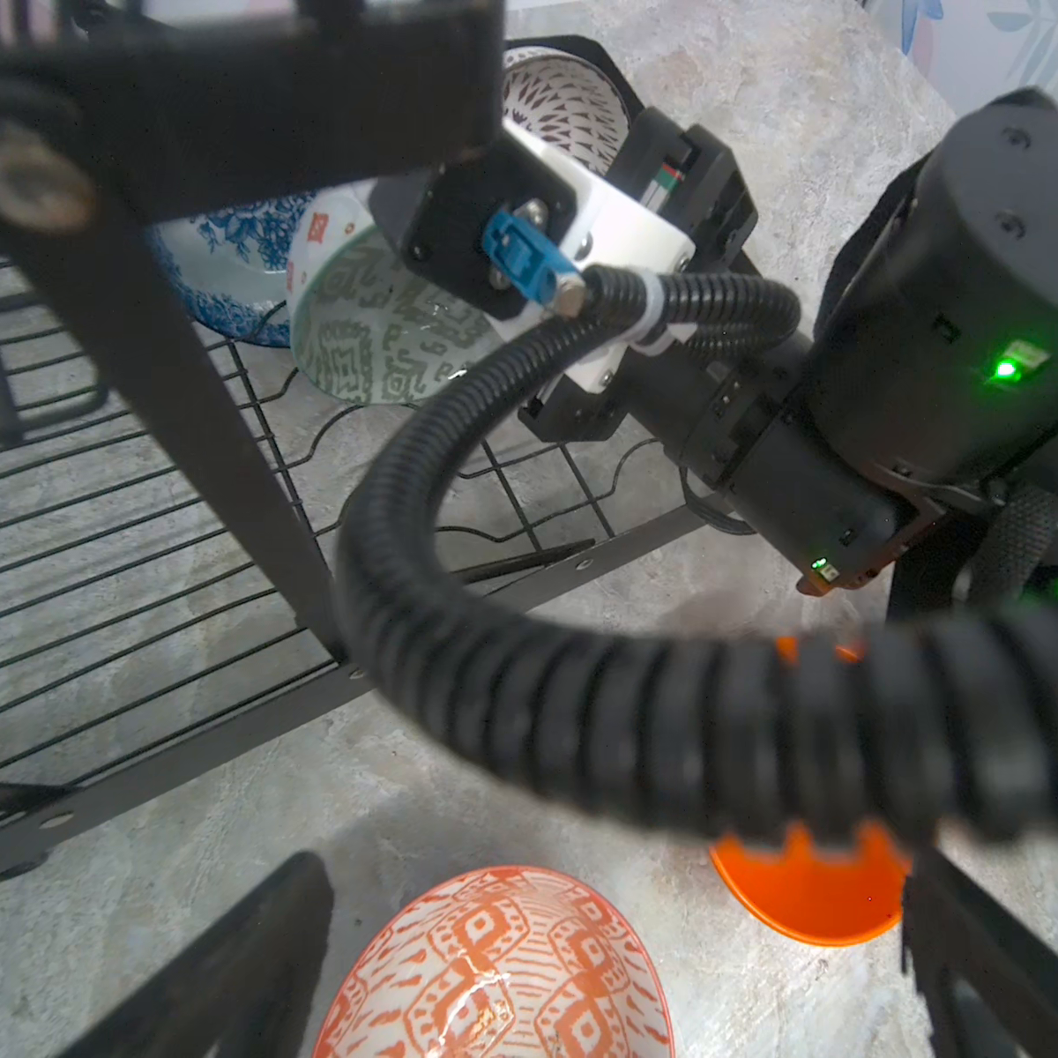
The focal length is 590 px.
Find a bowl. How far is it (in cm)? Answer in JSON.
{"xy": [510, 967], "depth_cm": 23.8}
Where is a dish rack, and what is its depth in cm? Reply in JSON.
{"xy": [70, 475], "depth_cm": 27.4}
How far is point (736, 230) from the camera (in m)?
0.216
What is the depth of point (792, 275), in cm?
43.3
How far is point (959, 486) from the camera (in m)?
0.162
